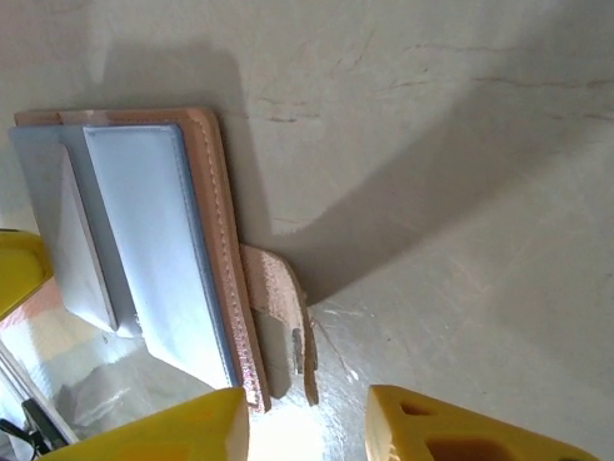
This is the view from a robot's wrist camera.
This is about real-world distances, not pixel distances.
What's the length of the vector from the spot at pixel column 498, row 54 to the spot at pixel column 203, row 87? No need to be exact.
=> 3 in
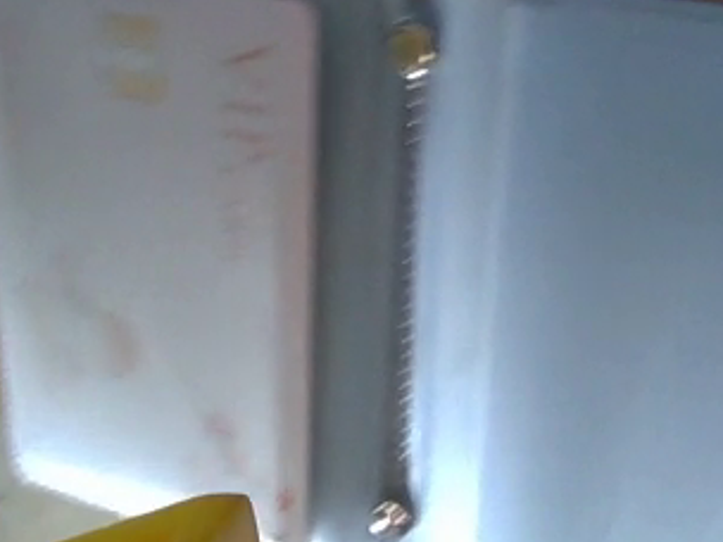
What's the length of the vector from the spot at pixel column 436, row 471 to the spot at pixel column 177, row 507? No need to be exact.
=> 2 in
